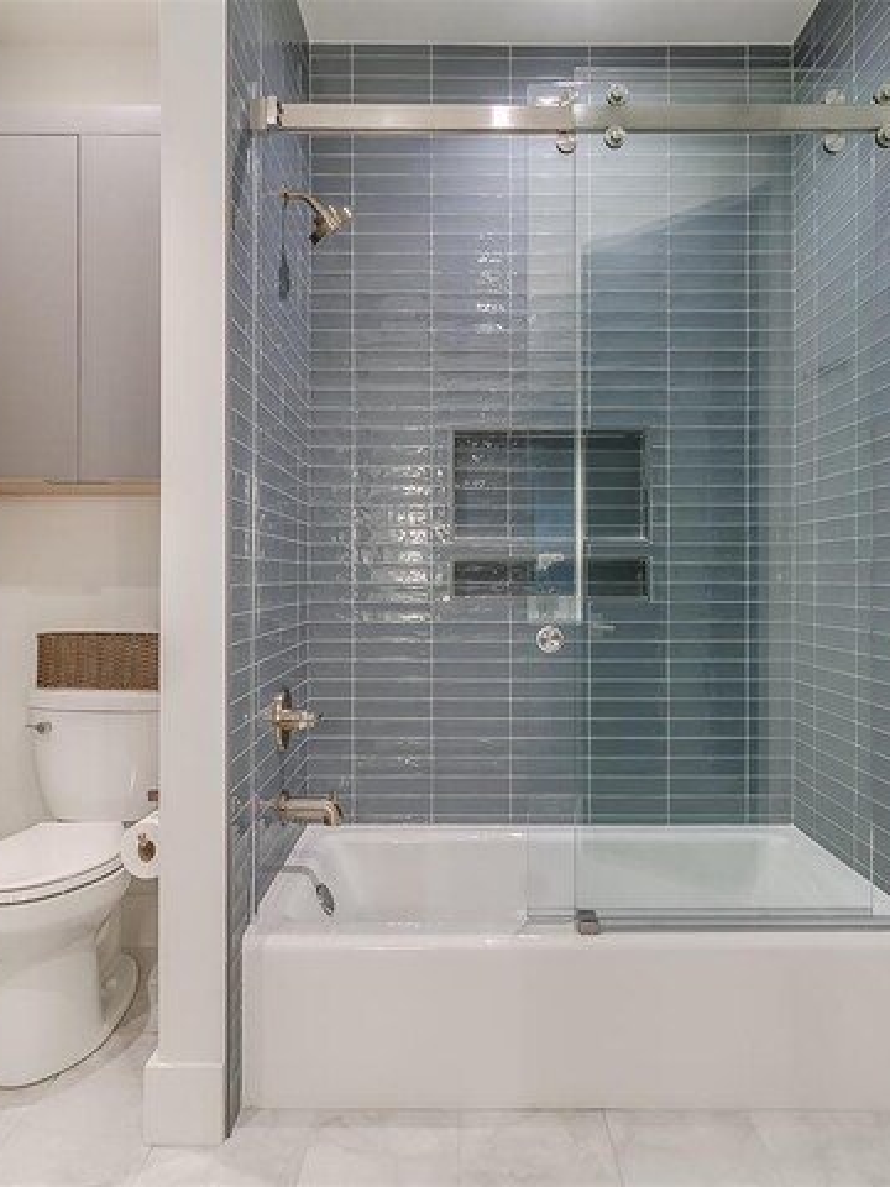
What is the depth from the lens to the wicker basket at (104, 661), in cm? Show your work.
Opposite edges: (36, 659), (159, 661)
Real span across the view ≈ 35.6 cm
Apparent span = √((159 − 36)² + (661 − 659)²) = 123 px
Focal length ≈ 880 px
Depth = focal length × real span / apparent span = 880 × 35.6 / 123 = 254.7 cm
